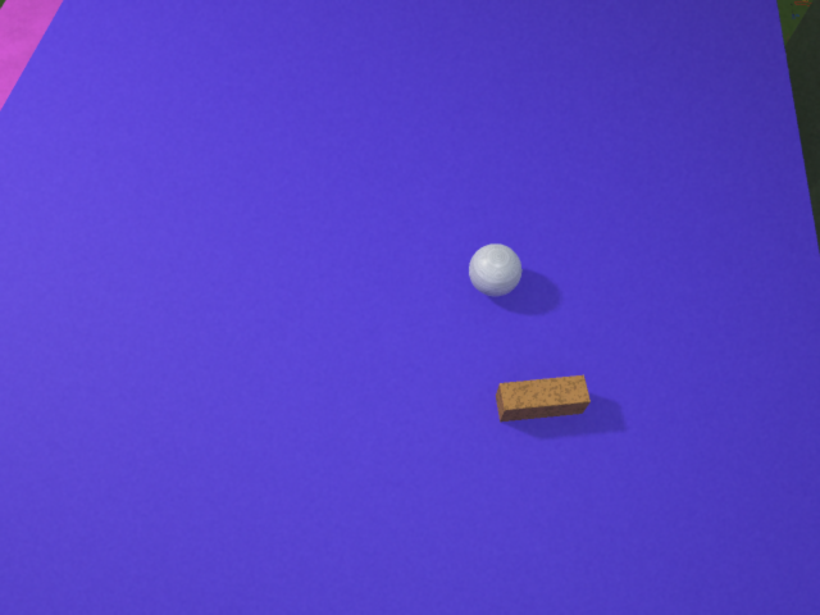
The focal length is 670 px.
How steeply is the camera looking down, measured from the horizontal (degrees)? 62 deg
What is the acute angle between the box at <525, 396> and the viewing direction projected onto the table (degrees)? 84 deg
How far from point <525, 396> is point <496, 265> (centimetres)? 16.4 cm
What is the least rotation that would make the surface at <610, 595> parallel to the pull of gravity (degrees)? 90 deg
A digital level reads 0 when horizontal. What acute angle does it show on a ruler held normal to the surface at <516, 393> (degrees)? 90 deg
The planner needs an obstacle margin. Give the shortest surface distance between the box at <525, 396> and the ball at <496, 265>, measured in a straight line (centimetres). 12.1 cm
